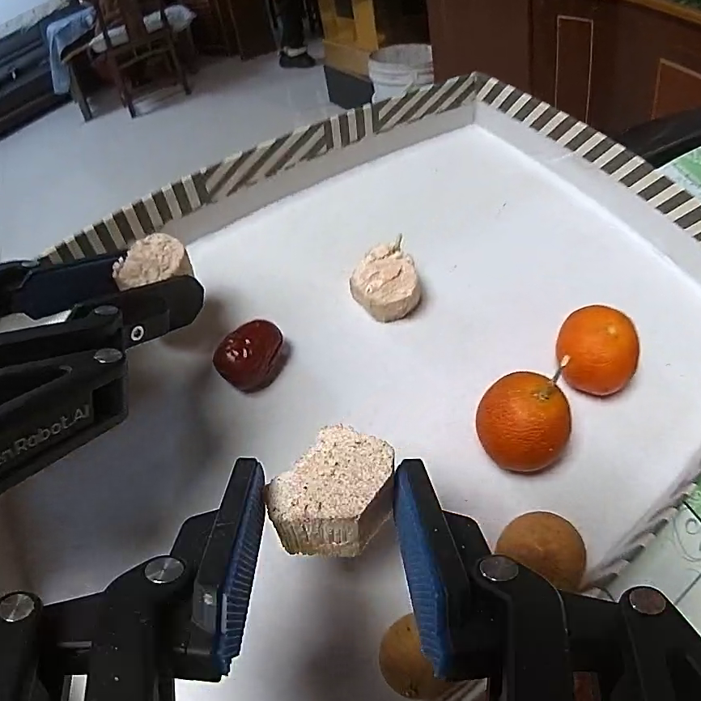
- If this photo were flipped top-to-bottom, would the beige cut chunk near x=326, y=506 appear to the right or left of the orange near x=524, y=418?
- left
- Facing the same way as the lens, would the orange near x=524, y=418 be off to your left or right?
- right
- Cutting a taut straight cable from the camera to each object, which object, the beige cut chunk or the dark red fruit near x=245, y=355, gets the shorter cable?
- the beige cut chunk
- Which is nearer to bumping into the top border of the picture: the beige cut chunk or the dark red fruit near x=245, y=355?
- the dark red fruit
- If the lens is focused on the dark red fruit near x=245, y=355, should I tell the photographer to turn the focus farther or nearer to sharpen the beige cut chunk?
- nearer
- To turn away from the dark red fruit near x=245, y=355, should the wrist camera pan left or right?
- right
